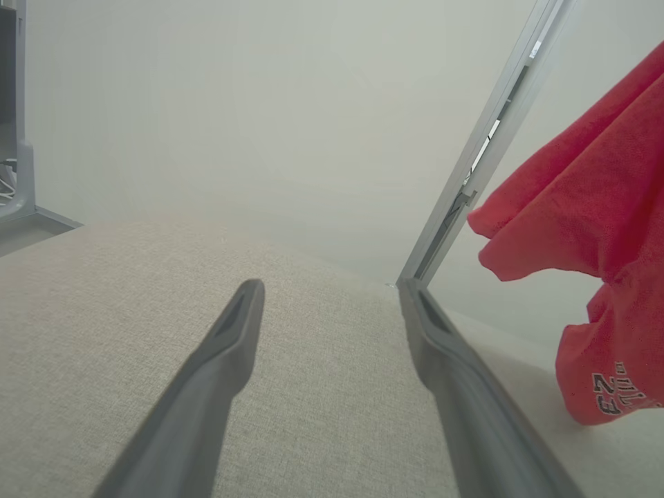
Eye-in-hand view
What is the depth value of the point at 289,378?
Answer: About 27.2 cm.
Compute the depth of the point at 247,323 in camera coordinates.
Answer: About 8.9 cm.
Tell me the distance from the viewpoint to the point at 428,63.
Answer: About 61.2 cm.
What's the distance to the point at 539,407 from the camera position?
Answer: About 34.1 cm.
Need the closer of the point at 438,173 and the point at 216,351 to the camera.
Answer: The point at 216,351.
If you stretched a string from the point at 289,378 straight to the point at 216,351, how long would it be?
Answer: About 20.7 cm.
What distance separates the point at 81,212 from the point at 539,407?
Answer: About 101.8 cm.
